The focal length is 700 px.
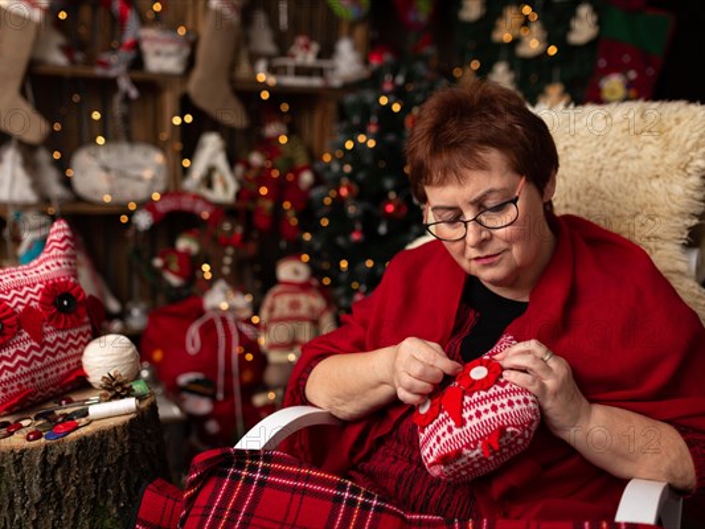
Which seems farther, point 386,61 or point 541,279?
point 386,61

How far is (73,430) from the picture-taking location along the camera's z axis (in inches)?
58.3

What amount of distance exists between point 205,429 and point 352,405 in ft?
5.21

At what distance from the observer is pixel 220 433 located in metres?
2.88

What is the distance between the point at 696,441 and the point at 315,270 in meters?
2.28

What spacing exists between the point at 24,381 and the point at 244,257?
6.88ft

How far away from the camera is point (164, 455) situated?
168 centimetres

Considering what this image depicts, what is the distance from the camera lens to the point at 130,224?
3395 millimetres

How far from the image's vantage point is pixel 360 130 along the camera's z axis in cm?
304

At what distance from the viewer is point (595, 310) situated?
4.33ft

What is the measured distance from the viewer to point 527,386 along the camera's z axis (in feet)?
3.70

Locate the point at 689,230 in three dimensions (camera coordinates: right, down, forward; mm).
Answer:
(790, -79, 1642)

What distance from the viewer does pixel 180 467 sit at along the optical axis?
2784 millimetres

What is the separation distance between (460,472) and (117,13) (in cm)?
269

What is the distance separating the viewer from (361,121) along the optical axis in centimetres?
302

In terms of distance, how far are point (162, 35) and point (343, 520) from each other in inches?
97.3

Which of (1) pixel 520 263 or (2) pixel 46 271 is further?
(2) pixel 46 271

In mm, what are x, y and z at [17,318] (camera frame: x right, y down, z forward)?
(-738, 118, 1529)

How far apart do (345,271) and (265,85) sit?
97 cm

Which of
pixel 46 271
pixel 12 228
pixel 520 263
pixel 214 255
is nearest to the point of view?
pixel 520 263

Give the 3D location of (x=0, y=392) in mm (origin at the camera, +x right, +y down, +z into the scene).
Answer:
(-775, 281, 1528)

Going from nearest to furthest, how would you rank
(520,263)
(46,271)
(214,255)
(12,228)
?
1. (520,263)
2. (46,271)
3. (12,228)
4. (214,255)

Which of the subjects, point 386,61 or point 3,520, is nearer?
point 3,520
